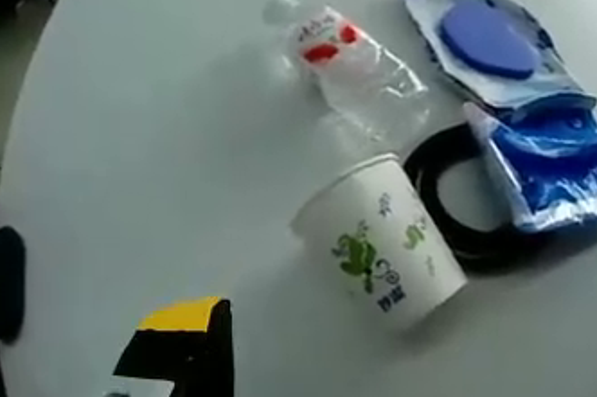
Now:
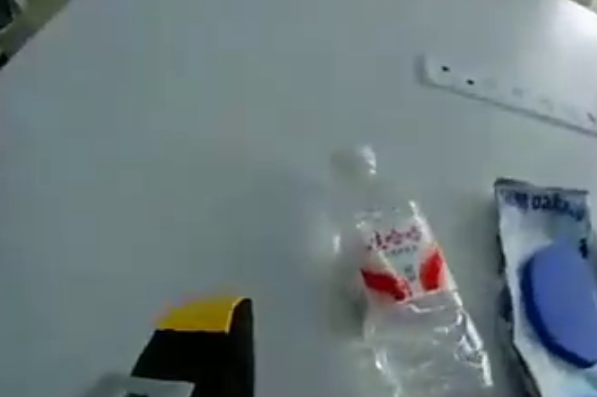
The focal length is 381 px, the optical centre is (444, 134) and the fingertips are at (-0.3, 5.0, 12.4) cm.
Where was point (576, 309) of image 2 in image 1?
[496, 40]
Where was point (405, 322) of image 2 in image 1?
[350, 75]
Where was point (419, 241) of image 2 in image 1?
[334, 21]
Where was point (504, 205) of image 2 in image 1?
out of view
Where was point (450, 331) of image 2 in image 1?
[393, 76]
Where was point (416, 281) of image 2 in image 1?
[339, 41]
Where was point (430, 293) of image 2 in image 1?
[352, 44]
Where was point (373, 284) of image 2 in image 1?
[312, 58]
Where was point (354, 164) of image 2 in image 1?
[279, 9]
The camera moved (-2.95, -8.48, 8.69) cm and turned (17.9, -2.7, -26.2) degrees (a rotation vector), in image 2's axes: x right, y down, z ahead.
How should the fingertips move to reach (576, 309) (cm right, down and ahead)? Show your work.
In image 1: (496, 40)
Lens distortion: too large to triangulate
Estimated depth ≈ 26.0 cm
Right of the camera ≈ 10.2 cm
Down from the camera ≈ 13.6 cm
From the fingertips = (right, down, depth) - fingertips = (10.2, 13.6, 26.0) - (-0.3, 5.0, 12.4) = (10.5, 8.6, 13.6) cm
If I closed now, would that point be between the fingertips? no
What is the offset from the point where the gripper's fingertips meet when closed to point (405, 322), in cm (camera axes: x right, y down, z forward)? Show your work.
In image 1: (350, 75)
Lens distortion: too large to triangulate
Estimated depth ≈ 17.5 cm
Right of the camera ≈ -2.0 cm
Down from the camera ≈ 9.5 cm
From the fingertips = (right, down, depth) - fingertips = (-2.0, 9.5, 17.5) - (-0.3, 5.0, 12.4) = (-1.7, 4.5, 5.1) cm
If I closed now, would that point be between the fingertips? no
